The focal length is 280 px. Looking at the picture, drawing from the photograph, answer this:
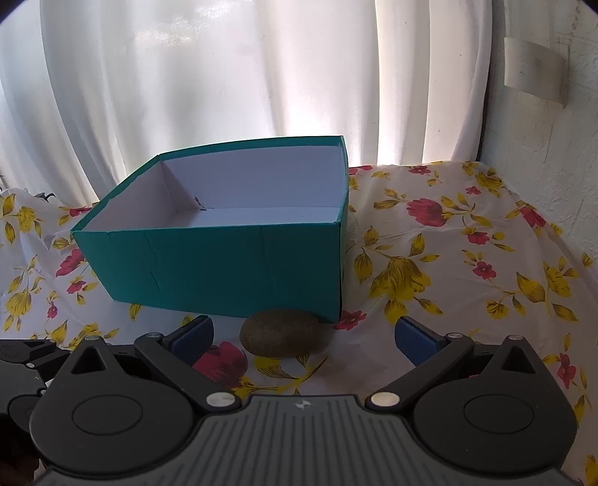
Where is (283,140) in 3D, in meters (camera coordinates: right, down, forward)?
(-0.025, -0.147, 0.347)

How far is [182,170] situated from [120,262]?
0.674 feet

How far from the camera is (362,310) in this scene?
0.255 meters

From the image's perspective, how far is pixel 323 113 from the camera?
435mm

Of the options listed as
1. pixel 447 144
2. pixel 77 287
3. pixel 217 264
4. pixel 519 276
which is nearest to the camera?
pixel 217 264

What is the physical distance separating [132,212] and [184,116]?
203 millimetres

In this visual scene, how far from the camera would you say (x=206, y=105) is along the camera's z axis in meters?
0.410

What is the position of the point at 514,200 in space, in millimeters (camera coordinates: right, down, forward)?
(377, -90, 383)

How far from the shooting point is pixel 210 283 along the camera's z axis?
23.4 cm

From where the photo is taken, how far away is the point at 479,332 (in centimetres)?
21.9

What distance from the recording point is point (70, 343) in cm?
23.9

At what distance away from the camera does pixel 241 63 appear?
0.366 m

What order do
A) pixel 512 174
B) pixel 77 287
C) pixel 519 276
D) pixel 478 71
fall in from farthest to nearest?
pixel 512 174 > pixel 478 71 > pixel 77 287 > pixel 519 276

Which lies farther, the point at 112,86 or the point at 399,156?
the point at 399,156

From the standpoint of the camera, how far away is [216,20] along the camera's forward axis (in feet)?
1.012

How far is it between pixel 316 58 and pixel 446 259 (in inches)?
13.97

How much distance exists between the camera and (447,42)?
1.115 ft

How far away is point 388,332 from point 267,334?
0.353 ft

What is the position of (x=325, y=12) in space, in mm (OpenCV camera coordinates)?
(35, -364, 306)

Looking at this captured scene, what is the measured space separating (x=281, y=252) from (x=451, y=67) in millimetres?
475

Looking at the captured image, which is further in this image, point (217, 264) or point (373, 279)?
point (373, 279)

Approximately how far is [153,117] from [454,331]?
0.544 meters

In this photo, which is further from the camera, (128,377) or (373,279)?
(373,279)
